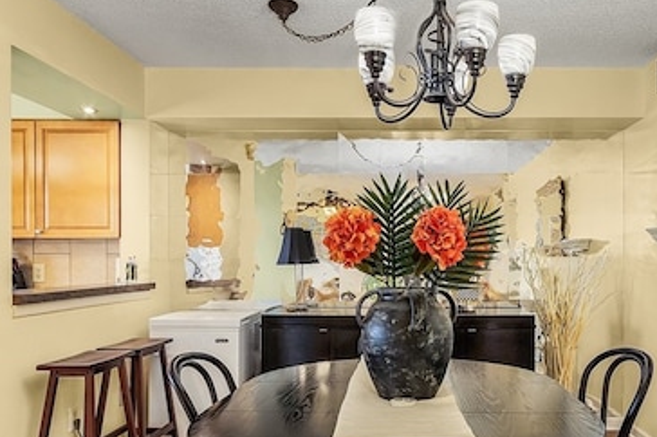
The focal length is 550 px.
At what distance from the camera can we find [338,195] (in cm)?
418

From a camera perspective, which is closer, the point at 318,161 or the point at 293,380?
the point at 293,380

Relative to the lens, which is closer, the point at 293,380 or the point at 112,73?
the point at 293,380

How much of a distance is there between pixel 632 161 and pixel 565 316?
3.91 feet

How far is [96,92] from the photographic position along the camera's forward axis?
3440mm

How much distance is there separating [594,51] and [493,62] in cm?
62

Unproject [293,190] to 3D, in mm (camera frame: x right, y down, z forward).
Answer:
(-244, -200, 4236)

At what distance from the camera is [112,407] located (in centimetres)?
338

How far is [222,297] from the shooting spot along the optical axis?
13.9ft

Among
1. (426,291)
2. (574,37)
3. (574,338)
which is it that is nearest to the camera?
(426,291)

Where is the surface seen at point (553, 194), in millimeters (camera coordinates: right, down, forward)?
(1702, -183, 3958)

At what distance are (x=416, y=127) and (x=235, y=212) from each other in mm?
1498

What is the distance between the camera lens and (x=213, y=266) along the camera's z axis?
4254 mm

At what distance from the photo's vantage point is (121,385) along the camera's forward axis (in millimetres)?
2876

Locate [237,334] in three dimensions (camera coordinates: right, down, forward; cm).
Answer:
(-56, 75, 356)

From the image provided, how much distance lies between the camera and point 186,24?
10.5 feet

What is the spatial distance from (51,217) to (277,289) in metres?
1.56

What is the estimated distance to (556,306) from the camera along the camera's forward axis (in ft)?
12.2

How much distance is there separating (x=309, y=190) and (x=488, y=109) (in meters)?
1.44

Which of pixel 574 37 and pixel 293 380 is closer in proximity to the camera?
pixel 293 380

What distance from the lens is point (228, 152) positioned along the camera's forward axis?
14.2 ft

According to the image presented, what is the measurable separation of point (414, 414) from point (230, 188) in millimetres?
3004

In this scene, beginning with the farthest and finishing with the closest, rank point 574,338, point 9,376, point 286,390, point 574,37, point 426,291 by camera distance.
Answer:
point 574,338 → point 574,37 → point 9,376 → point 286,390 → point 426,291
